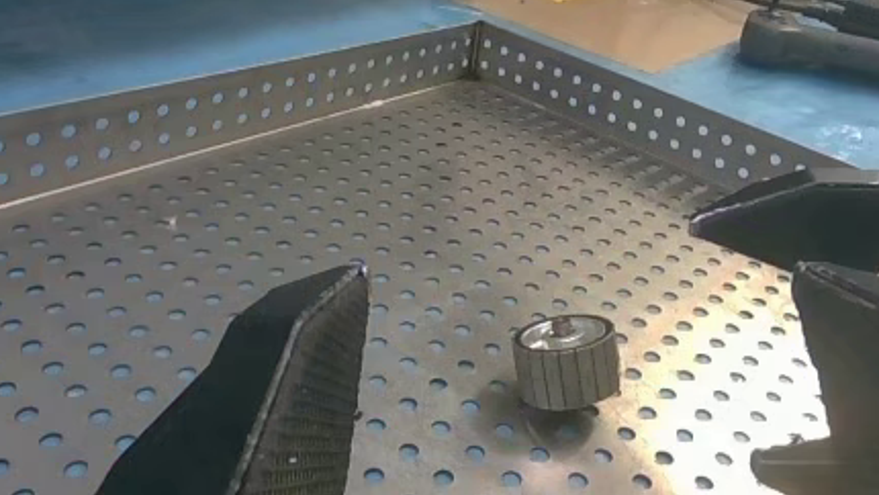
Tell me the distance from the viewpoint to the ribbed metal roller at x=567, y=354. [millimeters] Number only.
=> 246
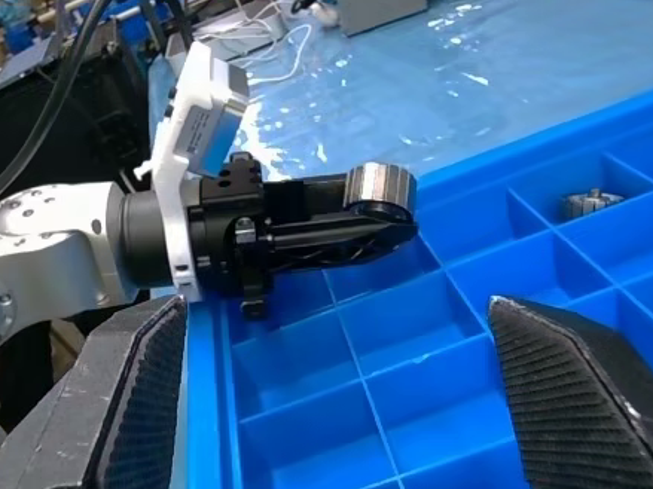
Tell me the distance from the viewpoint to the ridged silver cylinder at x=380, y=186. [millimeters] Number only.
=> 262
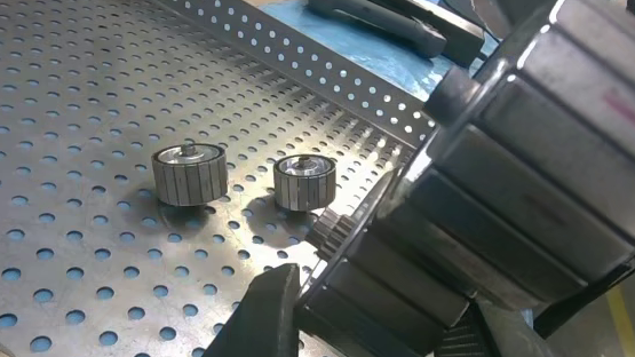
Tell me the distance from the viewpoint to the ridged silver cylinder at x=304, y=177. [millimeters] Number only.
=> 229
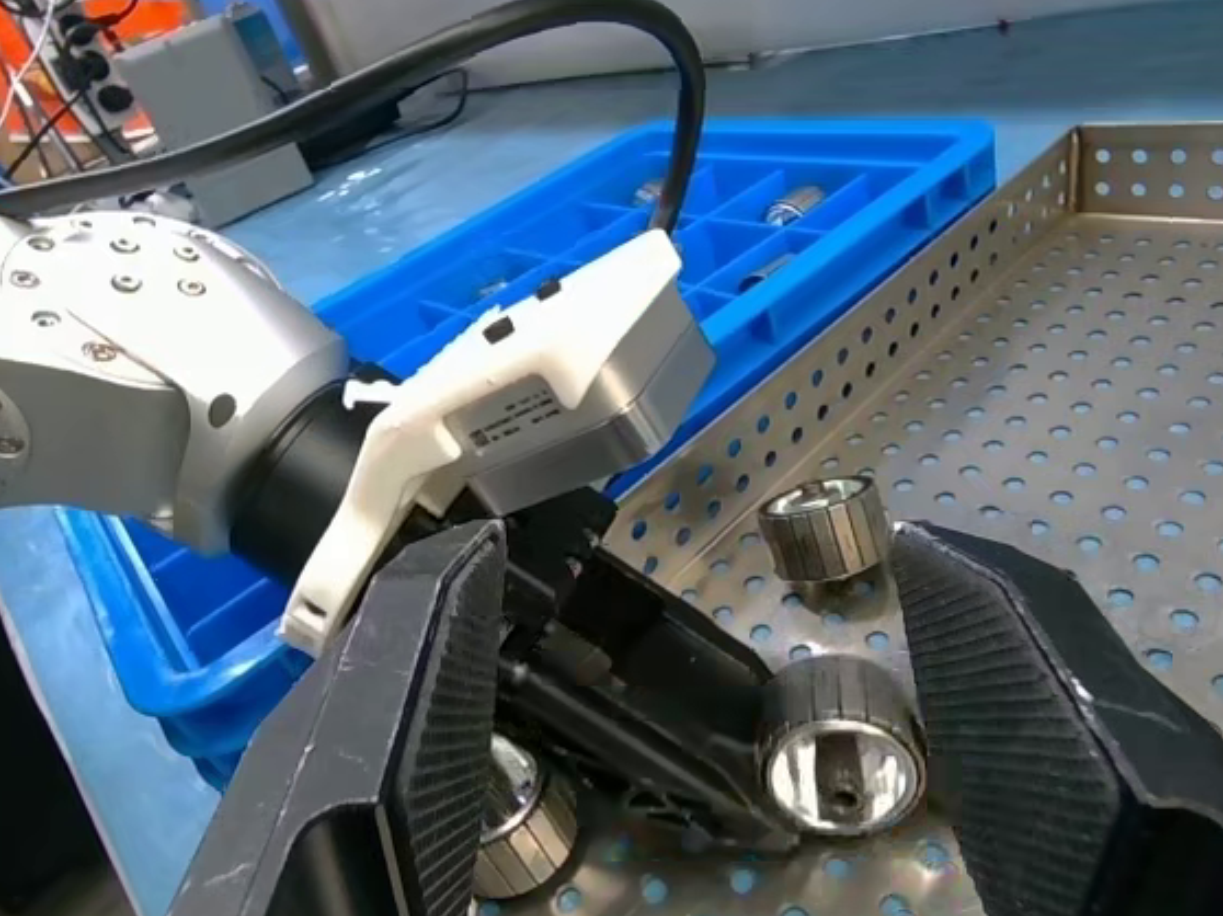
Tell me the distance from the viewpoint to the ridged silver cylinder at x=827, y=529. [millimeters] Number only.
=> 234
